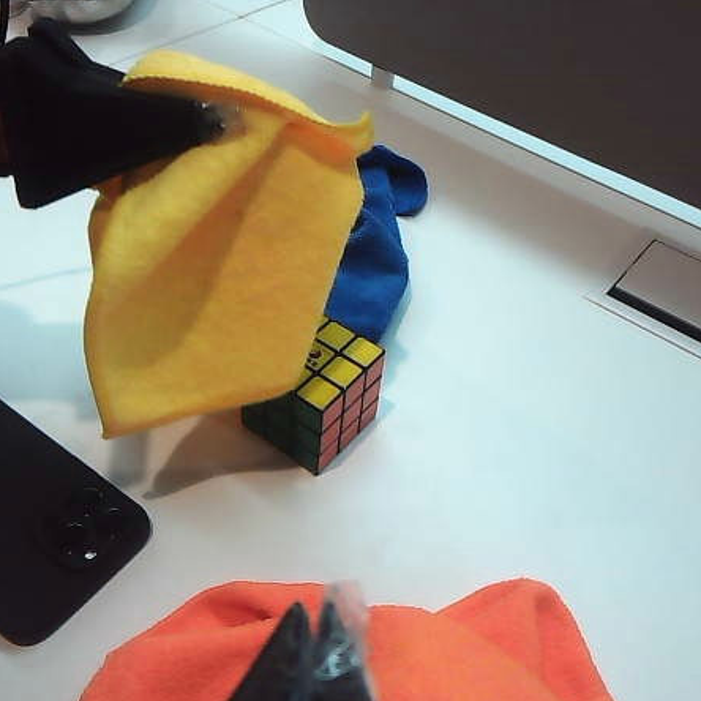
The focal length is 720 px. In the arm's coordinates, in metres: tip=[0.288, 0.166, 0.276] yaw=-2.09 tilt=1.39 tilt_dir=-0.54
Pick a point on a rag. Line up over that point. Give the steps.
Rag: at (209, 286)
Going straight down, the gripper lands: below the picture
Gap right in the picture ≈ -0.060 m
Gap up in the picture ≈ 0.206 m
Picture right, in the arm's axes = (cos(yaw), sin(yaw)) = (cos(-2.09), sin(-2.09)) = (-0.496, -0.868)
Picture up, in the arm's axes = (-sin(yaw), cos(yaw)) = (0.868, -0.496)
Move = gap right × picture right + gap up × picture up = -0.060 × (-0.496, -0.868) + 0.206 × (0.868, -0.496) = (0.209, -0.050) m
New position = tip + move = (0.288, 0.166) + (0.209, -0.050) = (0.497, 0.116) m
Distance to move = √(0.209² + (-0.050)²) = 0.215 m
Lined up before moving (within 0.02 m)? 0.215 ≥ 0.02, so no
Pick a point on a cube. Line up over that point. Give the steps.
Cube: at (319, 395)
Going straight down, the gripper lands: below the picture
Gap right in the picture ≈ -0.008 m
Gap up in the picture ≈ 0.206 m
Picture right, in the arm's axes = (cos(yaw), sin(yaw)) = (cos(-2.09), sin(-2.09)) = (-0.496, -0.868)
Picture up, in the arm's axes = (-sin(yaw), cos(yaw)) = (0.868, -0.496)
Move = gap right × picture right + gap up × picture up = -0.008 × (-0.496, -0.868) + 0.206 × (0.868, -0.496) = (0.183, -0.095) m
New position = tip + move = (0.288, 0.166) + (0.183, -0.095) = (0.471, 0.071) m
Distance to move = √(0.183² + (-0.095)²) = 0.206 m
Lined up before moving (within 0.02 m)? 0.206 ≥ 0.02, so no
